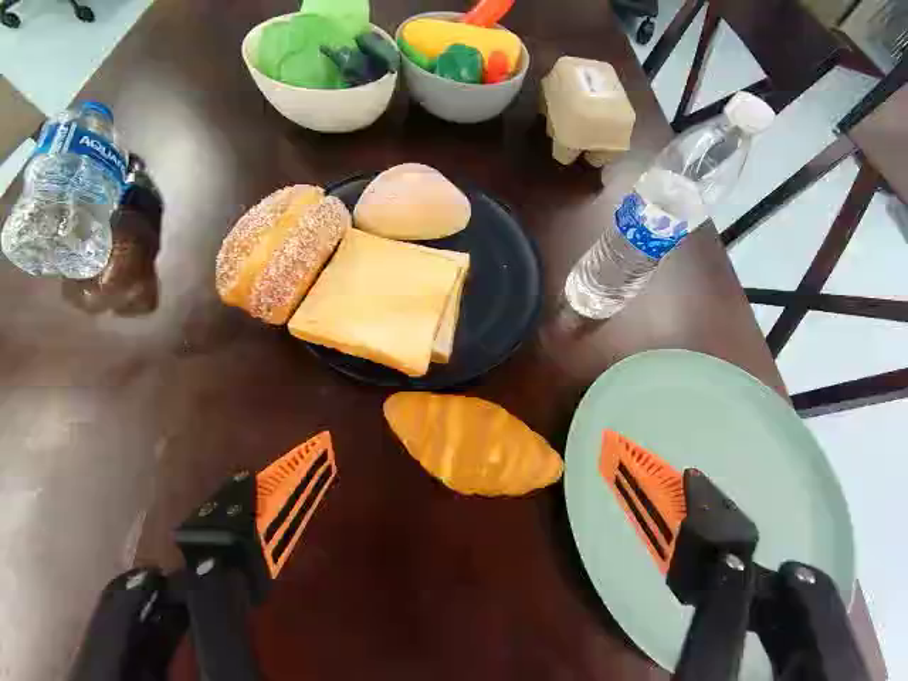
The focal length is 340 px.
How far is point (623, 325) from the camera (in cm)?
34.7
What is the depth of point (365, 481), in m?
0.25
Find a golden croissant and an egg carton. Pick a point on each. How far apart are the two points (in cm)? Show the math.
Golden croissant: at (473, 443), depth ≈ 23.4 cm
Egg carton: at (586, 105), depth ≈ 38.6 cm
Difference across the image ≈ 37.7 cm
Depth difference = 38.6 - 23.4 = 15.2 cm
Distance = sqrt(difference across the image^2 + depth difference^2) = sqrt(37.7^2 + 15.2^2) = 40.6 cm
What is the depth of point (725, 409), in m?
0.32
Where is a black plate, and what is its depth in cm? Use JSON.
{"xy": [497, 327], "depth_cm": 31.8}
